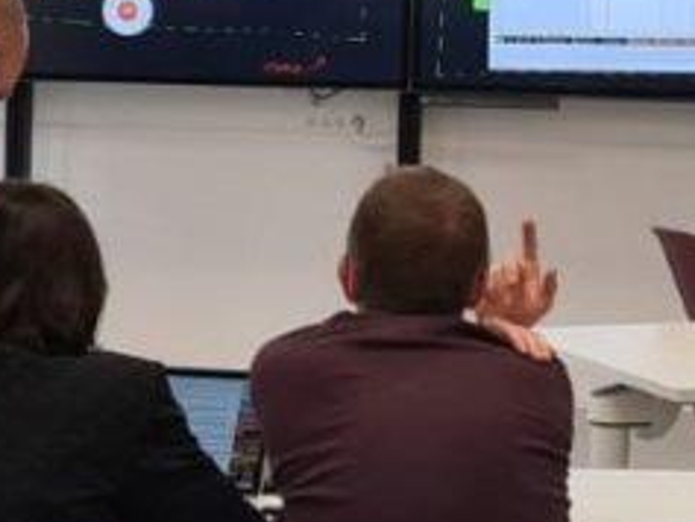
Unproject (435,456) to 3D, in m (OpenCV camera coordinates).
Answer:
(0.09, 0.20, 2.42)

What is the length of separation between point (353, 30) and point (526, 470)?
4316 mm

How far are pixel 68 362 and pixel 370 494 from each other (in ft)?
1.18

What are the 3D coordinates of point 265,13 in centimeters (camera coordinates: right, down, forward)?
(-24, -72, 667)

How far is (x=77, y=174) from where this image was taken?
7.03 metres

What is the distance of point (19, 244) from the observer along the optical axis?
8.40 feet

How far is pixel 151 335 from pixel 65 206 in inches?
176

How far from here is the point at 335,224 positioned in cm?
698

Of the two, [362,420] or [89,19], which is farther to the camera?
[89,19]

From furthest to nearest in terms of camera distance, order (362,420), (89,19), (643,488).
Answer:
(89,19) → (643,488) → (362,420)

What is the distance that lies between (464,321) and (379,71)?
416 centimetres

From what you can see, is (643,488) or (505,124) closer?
(643,488)

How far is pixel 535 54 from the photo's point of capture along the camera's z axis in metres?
6.64

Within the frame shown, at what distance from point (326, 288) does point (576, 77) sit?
1.02 meters

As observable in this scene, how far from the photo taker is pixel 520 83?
6.65 metres

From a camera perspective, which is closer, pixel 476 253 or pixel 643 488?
pixel 476 253

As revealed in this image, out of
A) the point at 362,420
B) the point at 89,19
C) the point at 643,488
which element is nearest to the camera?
the point at 362,420

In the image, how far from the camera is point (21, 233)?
2580 millimetres

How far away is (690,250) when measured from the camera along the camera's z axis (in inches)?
181

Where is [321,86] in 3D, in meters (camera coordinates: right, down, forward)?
(-0.08, -0.51, 6.70)

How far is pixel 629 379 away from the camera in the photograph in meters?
3.51

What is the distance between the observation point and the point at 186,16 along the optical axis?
6.69m

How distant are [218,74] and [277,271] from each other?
68 cm
